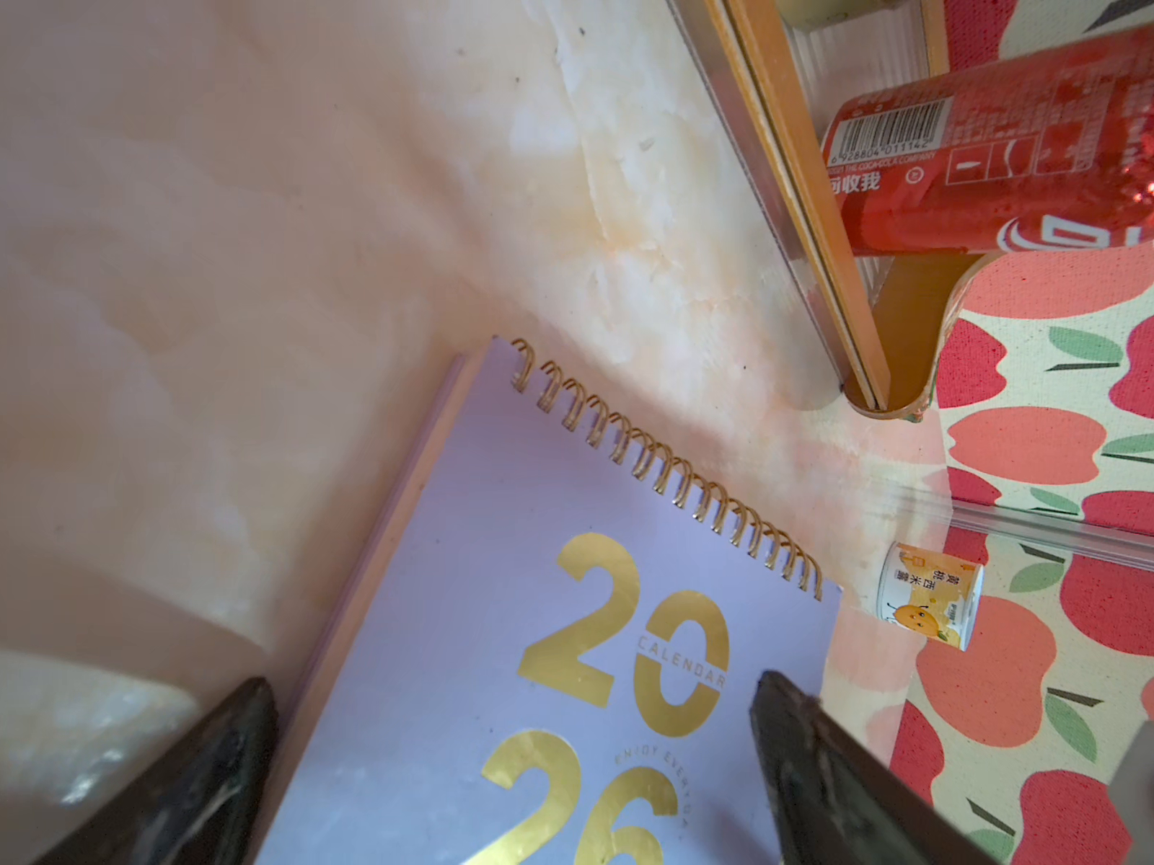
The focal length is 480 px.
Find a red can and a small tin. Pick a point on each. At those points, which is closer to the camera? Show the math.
Red can: pixel (1041, 151), depth ≈ 16.1 cm
Small tin: pixel (930, 584), depth ≈ 43.5 cm
Compare the depths: 16.1 < 43.5
Closer: red can
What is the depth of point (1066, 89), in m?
0.157
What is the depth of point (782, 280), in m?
0.229
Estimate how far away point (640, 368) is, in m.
0.163
